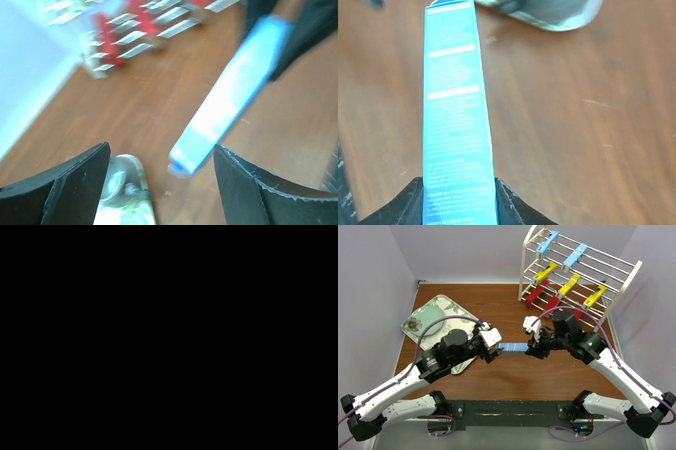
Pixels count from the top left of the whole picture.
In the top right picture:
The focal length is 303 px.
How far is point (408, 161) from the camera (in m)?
0.385
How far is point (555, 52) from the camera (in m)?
0.401
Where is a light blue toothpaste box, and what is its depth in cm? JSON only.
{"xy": [453, 96], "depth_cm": 15.3}
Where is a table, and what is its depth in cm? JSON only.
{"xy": [611, 150], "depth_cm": 39.2}
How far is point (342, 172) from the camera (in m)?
0.380
